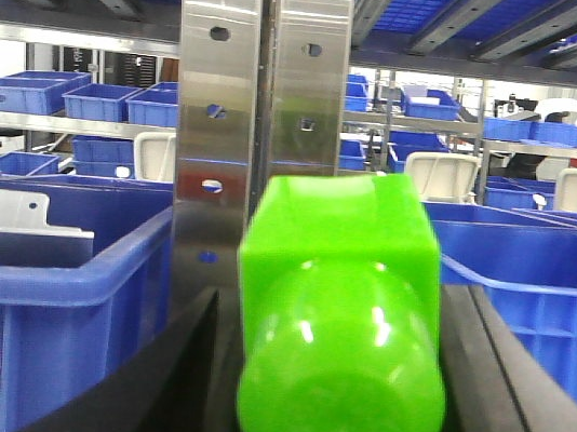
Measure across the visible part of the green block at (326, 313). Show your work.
Real size ≈ 3.2 cm
Edge pixels: (242, 313), (439, 313)
Size in pixels = 439 - 242 = 197 px
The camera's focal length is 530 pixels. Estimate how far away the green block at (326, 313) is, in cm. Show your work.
Depth = focal length * real size / size in pixels = 530 * 3.2 / 197 = 8.6 cm
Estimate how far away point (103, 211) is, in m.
0.670
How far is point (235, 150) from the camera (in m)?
0.362
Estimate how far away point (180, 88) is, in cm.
32.2
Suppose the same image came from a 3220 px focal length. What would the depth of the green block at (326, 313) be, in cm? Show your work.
Depth = focal length * real size / size in pixels = 3220 * 3.2 / 197 = 52.3 cm
